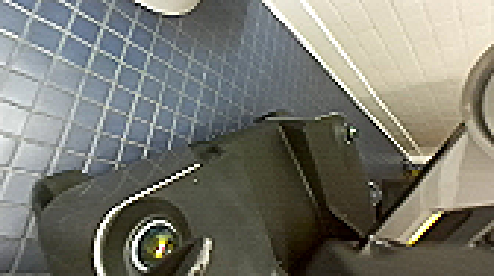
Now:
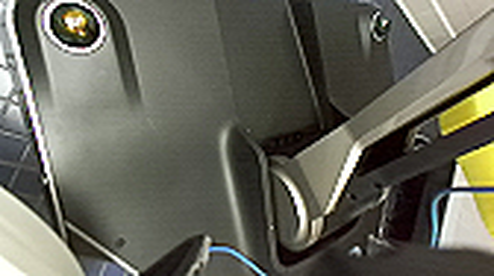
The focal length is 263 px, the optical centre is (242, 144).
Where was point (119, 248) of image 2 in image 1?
out of view
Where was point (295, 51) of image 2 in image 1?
[295, 172]
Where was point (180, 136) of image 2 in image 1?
out of view
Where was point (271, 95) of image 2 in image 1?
[289, 222]
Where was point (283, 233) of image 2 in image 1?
out of view
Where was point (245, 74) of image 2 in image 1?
[268, 212]
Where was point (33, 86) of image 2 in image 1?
out of view
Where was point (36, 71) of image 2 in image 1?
out of view
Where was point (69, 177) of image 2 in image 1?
out of view
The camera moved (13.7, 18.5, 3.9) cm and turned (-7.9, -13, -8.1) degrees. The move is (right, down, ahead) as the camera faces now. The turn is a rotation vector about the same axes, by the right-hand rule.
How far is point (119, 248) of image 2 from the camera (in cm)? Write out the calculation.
In image 1: out of view, so can't triangulate
Depth ≈ 29.7 cm
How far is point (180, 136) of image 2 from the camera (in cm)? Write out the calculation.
In image 1: out of view, so can't triangulate
Depth ≈ 33.9 cm
